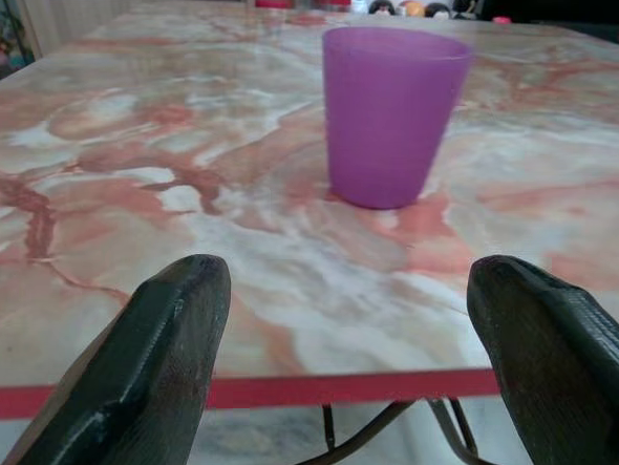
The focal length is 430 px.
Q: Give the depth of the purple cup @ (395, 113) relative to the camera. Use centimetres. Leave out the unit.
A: 19.8
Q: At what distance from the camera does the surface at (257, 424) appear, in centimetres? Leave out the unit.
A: 90.0
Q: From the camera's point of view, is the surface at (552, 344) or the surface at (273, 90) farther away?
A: surface at (273, 90)
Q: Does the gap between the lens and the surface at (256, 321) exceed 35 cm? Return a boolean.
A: false
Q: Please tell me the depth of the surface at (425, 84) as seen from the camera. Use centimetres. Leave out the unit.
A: 19.2
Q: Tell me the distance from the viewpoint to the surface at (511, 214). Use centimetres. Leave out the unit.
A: 23.9
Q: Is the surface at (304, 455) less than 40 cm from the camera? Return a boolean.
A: false
